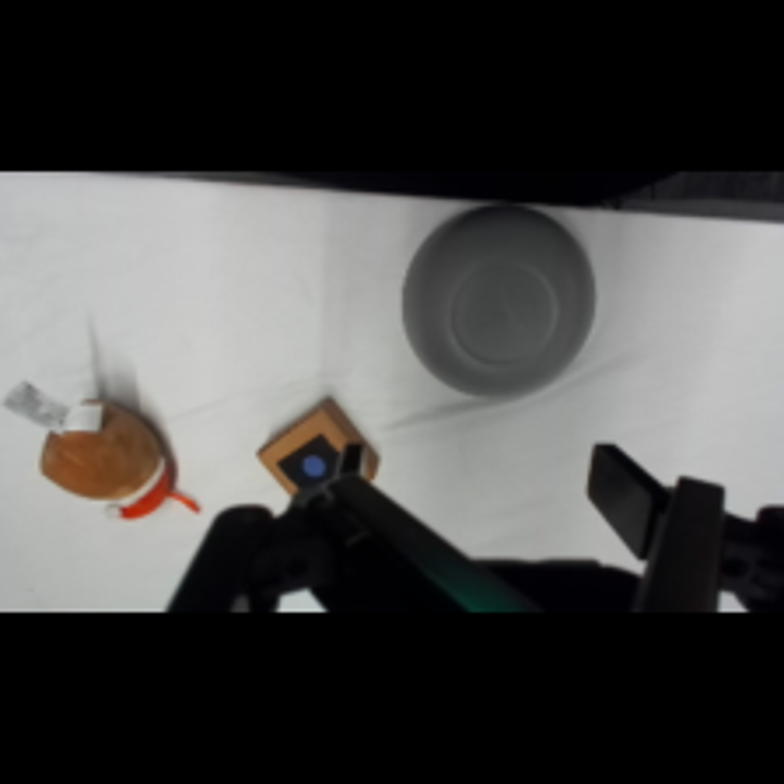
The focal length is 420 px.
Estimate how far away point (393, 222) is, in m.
0.380
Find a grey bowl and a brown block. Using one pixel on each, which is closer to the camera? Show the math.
Grey bowl: pixel (498, 299), depth ~ 33.7 cm
Brown block: pixel (327, 421), depth ~ 40.6 cm
Depths: 33.7 < 40.6
Closer to the camera: grey bowl
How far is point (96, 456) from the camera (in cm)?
39.1
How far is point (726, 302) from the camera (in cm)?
37.2
